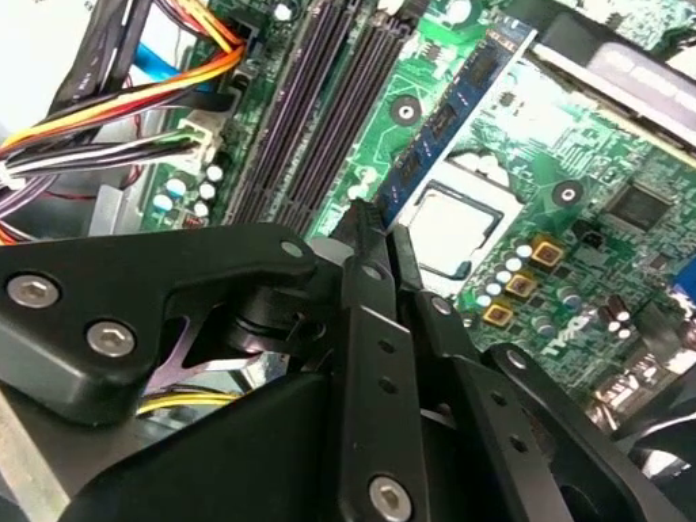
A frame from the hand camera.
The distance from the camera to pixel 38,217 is 249 millimeters.
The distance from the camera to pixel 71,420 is 70 millimeters.
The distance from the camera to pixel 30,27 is 211 millimeters.
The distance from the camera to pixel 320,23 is 177 millimeters.
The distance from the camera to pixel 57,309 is 71 millimeters.
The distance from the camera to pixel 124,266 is 85 millimeters.
